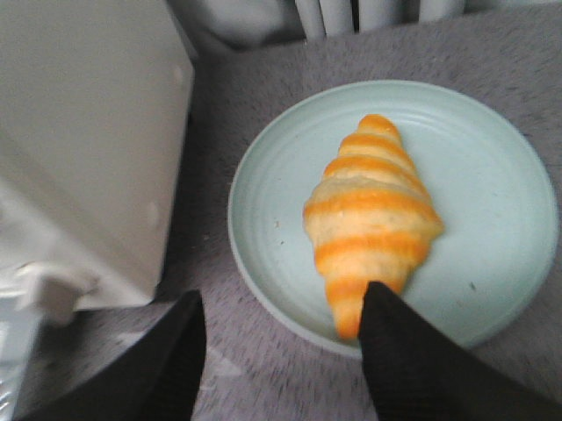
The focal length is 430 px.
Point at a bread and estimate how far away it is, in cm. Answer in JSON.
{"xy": [373, 219], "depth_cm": 24.9}
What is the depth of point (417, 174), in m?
0.30
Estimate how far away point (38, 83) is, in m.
0.17
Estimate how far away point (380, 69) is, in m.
0.38
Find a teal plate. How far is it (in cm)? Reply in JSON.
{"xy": [263, 219], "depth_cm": 30.4}
